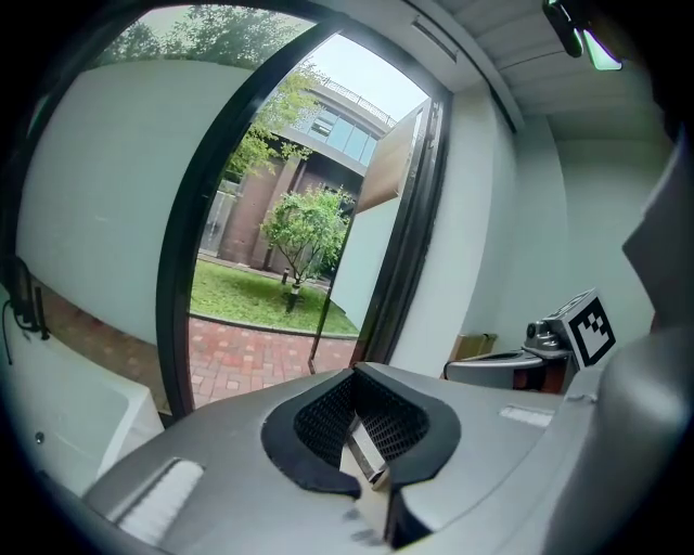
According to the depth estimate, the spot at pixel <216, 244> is 5.43 m from the camera.
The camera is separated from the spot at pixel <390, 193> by 0.90 m.
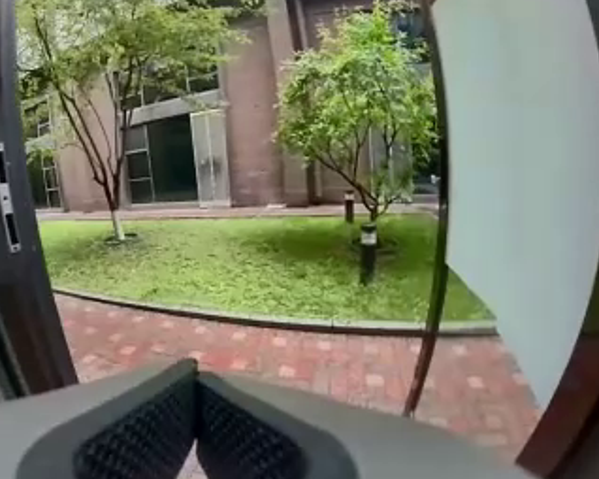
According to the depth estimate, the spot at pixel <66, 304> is 2.05 m from the camera.
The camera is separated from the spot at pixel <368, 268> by 2.48 m.
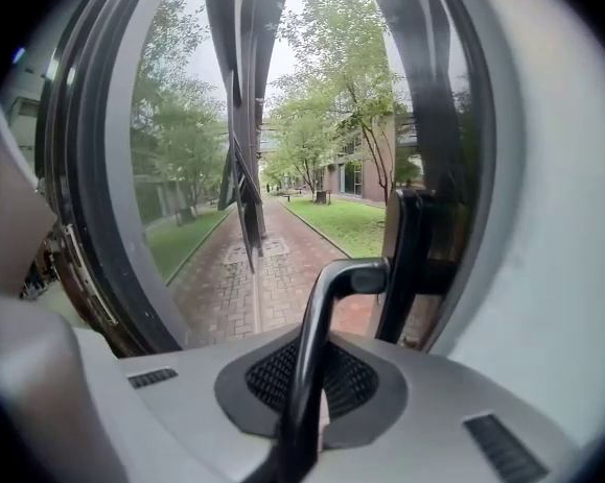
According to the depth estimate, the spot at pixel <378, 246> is 2.77 m from the camera.
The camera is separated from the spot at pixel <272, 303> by 1.70 m.
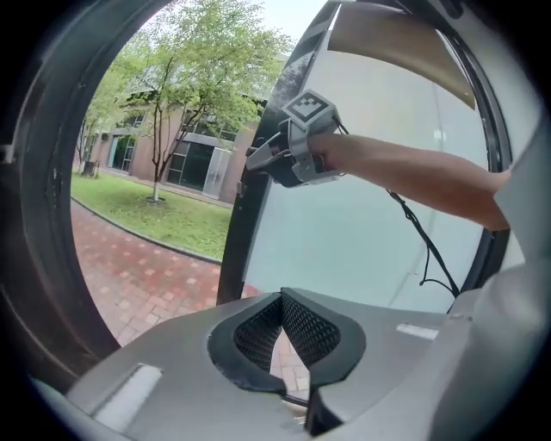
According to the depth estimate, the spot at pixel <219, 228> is 2.78 m from the camera.
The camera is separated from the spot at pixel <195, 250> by 1.70 m.
